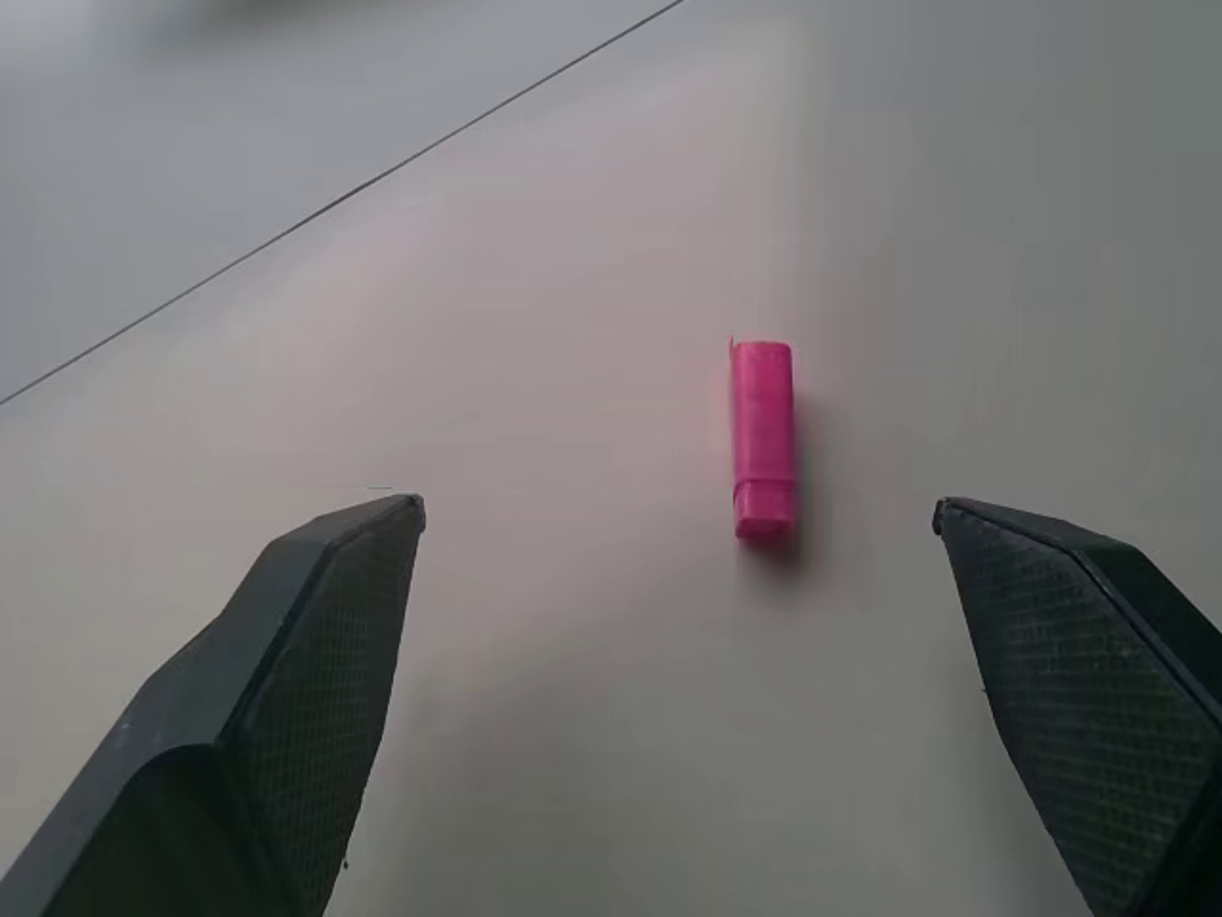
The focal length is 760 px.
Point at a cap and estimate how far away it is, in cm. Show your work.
Pixel: (764, 434)
Edges: (761, 340), (766, 548)
Apparent span = √((766 − 761)² + (548 − 340)²) = 208 px
True span ≈ 3.5 cm
Distance from the camera = focal length × true span ÷ apparent span = 760 × 3.5 ÷ 208 = 12.8 cm
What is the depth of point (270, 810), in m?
0.060
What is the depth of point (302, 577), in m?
0.068
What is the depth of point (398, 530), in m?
0.092
